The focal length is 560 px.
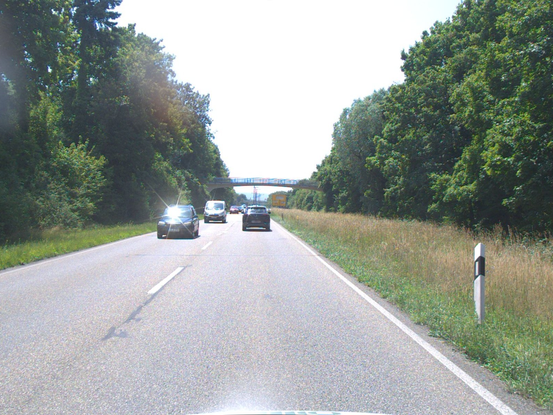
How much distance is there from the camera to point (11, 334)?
21.6 feet

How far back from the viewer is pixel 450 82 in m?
44.0

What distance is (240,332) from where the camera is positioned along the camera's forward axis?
6898mm

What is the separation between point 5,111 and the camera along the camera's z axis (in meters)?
30.9

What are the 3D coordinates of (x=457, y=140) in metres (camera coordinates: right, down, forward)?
(14.75, -5.18, 45.68)

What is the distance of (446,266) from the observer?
11.4m

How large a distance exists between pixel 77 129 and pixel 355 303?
40.3 m

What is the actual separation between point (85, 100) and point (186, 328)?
4183 cm

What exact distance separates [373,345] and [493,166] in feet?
70.6

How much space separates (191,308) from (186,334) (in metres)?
1.72

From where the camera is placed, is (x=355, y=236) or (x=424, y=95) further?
(x=424, y=95)

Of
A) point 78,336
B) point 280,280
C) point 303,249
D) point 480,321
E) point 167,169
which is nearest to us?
point 480,321

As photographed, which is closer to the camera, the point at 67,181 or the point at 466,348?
the point at 466,348

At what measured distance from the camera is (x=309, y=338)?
6.59 meters

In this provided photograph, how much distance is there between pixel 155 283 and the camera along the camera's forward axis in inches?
432

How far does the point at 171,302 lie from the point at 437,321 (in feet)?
13.5

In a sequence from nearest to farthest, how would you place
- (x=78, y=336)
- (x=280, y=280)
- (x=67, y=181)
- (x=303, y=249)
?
(x=78, y=336), (x=280, y=280), (x=303, y=249), (x=67, y=181)

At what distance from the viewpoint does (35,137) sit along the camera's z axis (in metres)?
31.4

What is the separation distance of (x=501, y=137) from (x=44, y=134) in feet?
88.7

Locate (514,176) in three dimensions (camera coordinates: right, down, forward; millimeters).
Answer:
(10660, -1338, 25131)

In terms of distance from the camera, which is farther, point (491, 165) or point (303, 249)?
point (491, 165)

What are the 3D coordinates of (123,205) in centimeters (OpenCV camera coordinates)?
(-1198, -11, 4356)

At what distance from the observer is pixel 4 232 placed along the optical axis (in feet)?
69.6
